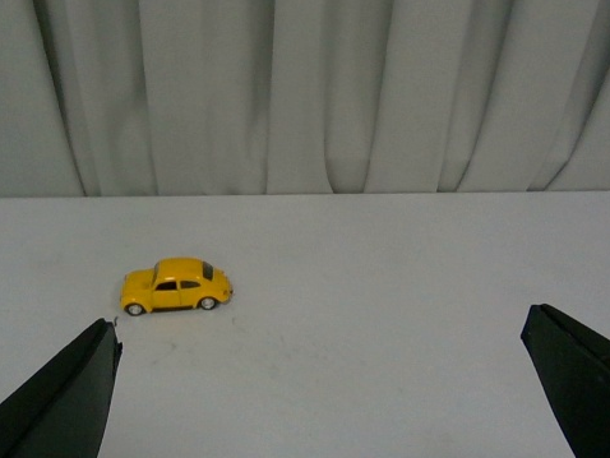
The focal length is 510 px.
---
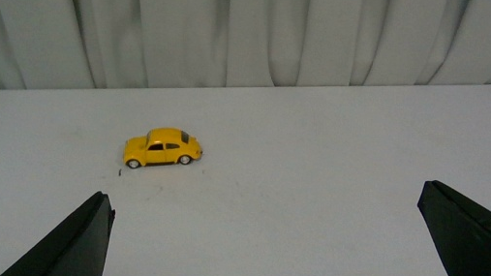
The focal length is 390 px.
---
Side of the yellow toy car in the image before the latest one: left.
